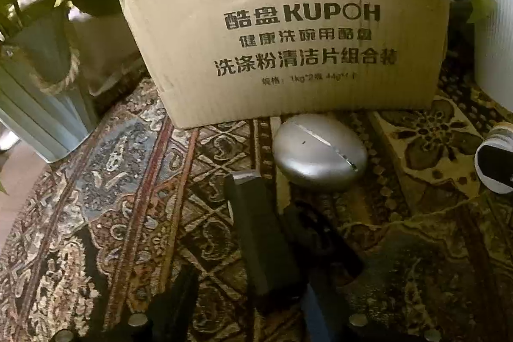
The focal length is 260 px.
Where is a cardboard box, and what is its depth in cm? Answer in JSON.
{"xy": [292, 40], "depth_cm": 14.4}
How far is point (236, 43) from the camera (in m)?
0.148
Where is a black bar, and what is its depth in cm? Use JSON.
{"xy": [262, 239], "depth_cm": 11.0}
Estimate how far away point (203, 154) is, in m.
0.192
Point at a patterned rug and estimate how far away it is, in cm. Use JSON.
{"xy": [131, 214], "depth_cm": 17.1}
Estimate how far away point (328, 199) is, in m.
0.146
